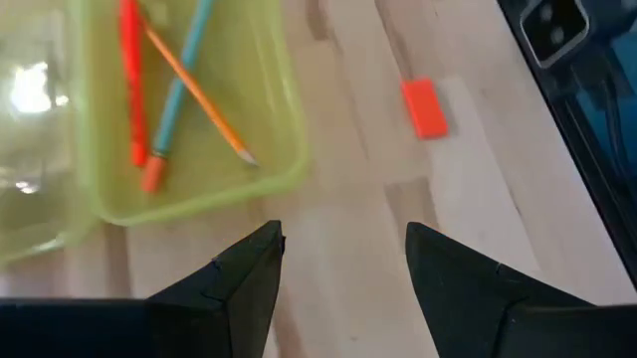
[request] Find the gripper displacement, left-right and up-down in the camera view, that aligns it with the blue-green pencil at [172, 105].
[a] left: 4.7 inches, up: 1.1 inches
[b] right: 4.7 inches, up: 1.1 inches
[c] right: 4.7 inches, down: 1.1 inches
[d] left: 4.7 inches, down: 1.1 inches
[reply] a
[request] how much sideways and how much vertical for the gripper to target the orange pencil at [199, 99]
[a] left: 3.9 inches, up: 1.2 inches
[b] right: 3.9 inches, down: 1.2 inches
[c] right: 3.9 inches, up: 1.2 inches
[d] left: 3.9 inches, down: 1.2 inches
[reply] a
[request] How far forward of the tool tip is the blue-green pencil at [172, 105], along the tool axis?
[a] 0.7 inches
[b] 2.9 inches
[c] 1.5 inches
[d] 5.7 inches
[reply] d
[request] The red-orange pen at [133, 85] is the target. How far do I shift sideways and vertically to align?
[a] right: 6.0 inches, up: 1.6 inches
[b] left: 6.0 inches, up: 1.6 inches
[c] right: 6.0 inches, down: 1.6 inches
[d] left: 6.0 inches, down: 1.6 inches
[reply] b
